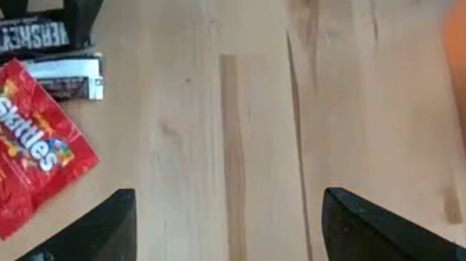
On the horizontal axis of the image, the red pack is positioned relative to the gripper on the left.
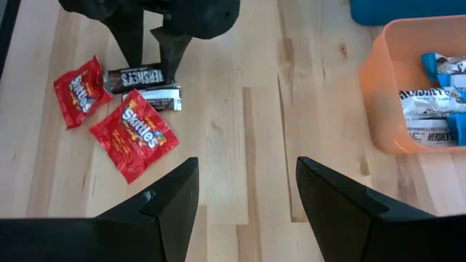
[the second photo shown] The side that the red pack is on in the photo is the left.
